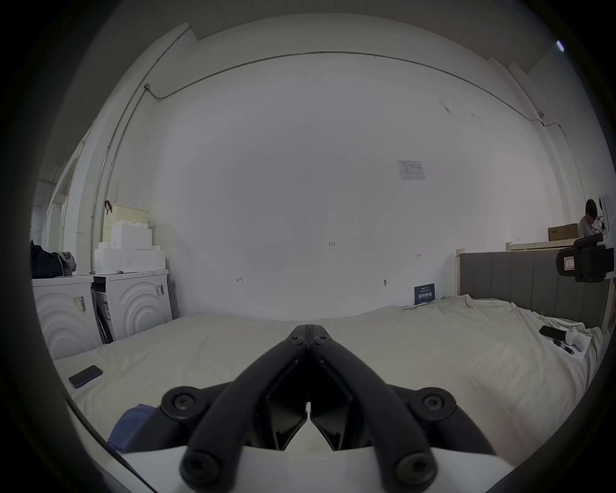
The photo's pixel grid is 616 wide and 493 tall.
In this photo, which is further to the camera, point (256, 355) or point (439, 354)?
point (256, 355)

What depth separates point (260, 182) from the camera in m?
1.22

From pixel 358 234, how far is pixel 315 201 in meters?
0.36

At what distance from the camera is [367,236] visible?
1.16 meters

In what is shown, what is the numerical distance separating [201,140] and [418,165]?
6.132 feet

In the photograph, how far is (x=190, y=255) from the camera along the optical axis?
4.050 feet

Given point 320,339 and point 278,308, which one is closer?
point 320,339

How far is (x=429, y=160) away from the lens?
1156 millimetres

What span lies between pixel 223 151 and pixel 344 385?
5.340 feet

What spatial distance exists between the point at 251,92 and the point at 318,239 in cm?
157.2

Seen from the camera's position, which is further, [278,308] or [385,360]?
[278,308]

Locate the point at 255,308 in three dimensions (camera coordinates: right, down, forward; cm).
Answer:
(-36.2, 42.2, 117.3)

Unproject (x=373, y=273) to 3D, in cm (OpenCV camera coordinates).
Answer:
(43.1, 17.2, 114.4)

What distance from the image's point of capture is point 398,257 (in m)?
1.14

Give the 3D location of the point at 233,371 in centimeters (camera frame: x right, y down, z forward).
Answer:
(-25.5, 42.5, 49.3)

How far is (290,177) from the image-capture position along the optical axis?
1211mm

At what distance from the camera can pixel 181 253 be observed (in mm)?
1242

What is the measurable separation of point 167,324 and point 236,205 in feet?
3.08

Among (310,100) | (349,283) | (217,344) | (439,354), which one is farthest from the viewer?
(310,100)

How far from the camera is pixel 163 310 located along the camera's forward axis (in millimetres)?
1007

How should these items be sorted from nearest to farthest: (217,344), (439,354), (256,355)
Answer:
(439,354) < (256,355) < (217,344)

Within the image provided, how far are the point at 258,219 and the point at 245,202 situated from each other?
16.8 cm

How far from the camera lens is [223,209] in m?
1.23
